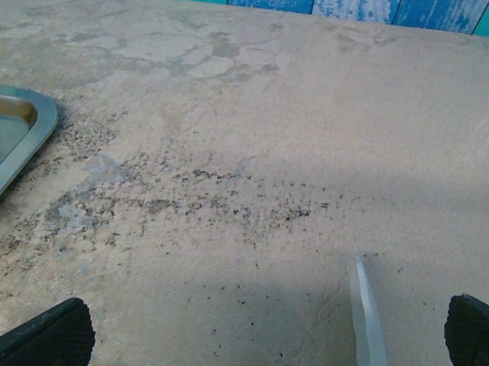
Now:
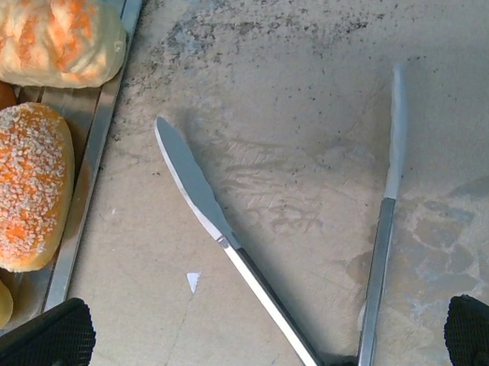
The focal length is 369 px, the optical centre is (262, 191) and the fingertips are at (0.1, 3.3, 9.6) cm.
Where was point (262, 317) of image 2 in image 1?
out of view
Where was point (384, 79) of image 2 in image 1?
[338, 278]
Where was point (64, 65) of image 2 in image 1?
out of view
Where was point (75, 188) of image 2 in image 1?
out of view
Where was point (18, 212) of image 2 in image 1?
out of view
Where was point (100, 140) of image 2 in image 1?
out of view
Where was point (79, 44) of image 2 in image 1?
out of view
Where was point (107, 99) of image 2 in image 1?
out of view
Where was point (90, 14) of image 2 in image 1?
out of view
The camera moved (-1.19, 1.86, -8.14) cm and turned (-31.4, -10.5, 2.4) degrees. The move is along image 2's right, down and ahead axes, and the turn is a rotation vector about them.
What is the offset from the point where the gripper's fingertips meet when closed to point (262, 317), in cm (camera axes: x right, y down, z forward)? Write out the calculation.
Match in image 1: out of view, so can't triangulate
Depth by eye ≈ 24.4 cm
Right of the camera = (x − centre x) × depth ÷ focal length = (262 − 262) × 24.4 ÷ 369 = 0.0 cm
Down from the camera = (y − centre y) × depth ÷ focal length = (317 − 191) × 24.4 ÷ 369 = 8.3 cm
From the fingertips = (right, down, depth) − fingertips = (0.0, 8.3, 24.4) − (0.1, 3.3, 9.6) = (-0.1, 5.0, 14.8) cm
Between the fingers? no
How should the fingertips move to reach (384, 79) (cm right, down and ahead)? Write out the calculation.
Match in image 1: (338, 278)
Lens distortion: small
Without the rotation = (338, 278) rotated by (31.4, 10.5, -2.4) degrees = (416, 63)
Disparity in x = 416 − 384 = 32 px
Pixels from centre = 416 − 262 = 154 px
Depth = (focal length × move right − pixels from centre × move ahead) ÷ disparity = (369 × (-1.19) − 154 × (-8.14)) ÷ 32 = (-439.11 − (-1253.56)) ÷ 32 = 814.45 ÷ 32 = 25.5 cm
Right of the camera = (x − centre x) × depth ÷ focal length = (384 − 262) × 25.5 ÷ 369 = 8.4 cm
Down from the camera = (y − centre y) × depth ÷ focal length = (79 − 191) × 25.5 ÷ 369 = -7.7 cm
From the fingertips = (right, down, depth) − fingertips = (8.4, -7.7, 25.5) − (0.1, 3.3, 9.6) = (8.3, -11.0, 15.9) cm
Between the fingers? no
